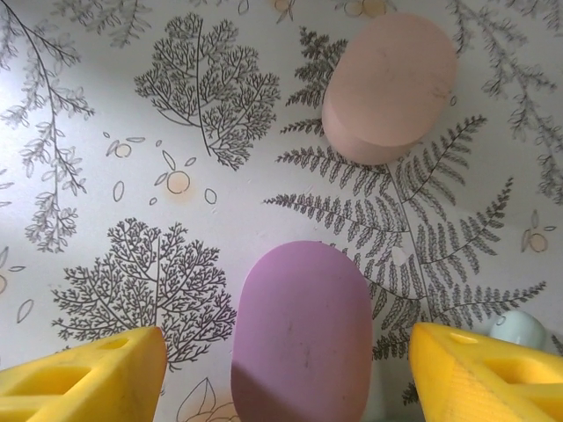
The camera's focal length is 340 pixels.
Input: Please tell me if, in the camera image, the end effector must shift up or down to be aimed at the pink case near [390, 86]. Reply in plain English.
Output: Up from the camera's view.
Input: What's the fingertip-to-target distance if the target is the lilac charging case near [303, 334]? Reply in plain English.
Output: Around 7 millimetres to the lilac charging case near [303, 334].
Input: does the pale green case near [519, 330] fall within 100 millimetres of gripper tips
Output: Yes
